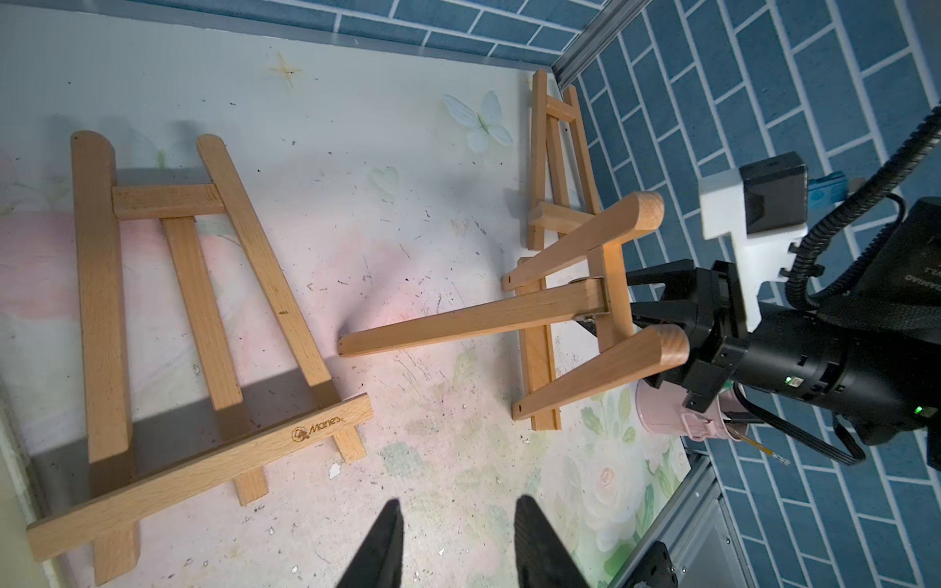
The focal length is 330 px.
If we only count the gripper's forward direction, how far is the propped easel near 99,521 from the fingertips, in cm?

The forward distance from the fingertips along the approach axis to the propped easel near 99,521 is 6.0cm.

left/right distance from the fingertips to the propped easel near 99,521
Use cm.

The left-right offset of the propped easel near 99,521 with respect to the end effector is 21.4cm to the left.

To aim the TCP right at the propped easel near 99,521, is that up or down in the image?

In image space, the end effector points at the propped easel near 99,521 after moving down.

